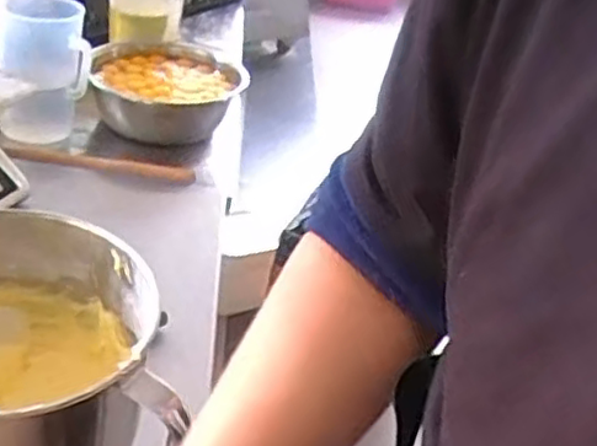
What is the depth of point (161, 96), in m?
1.33
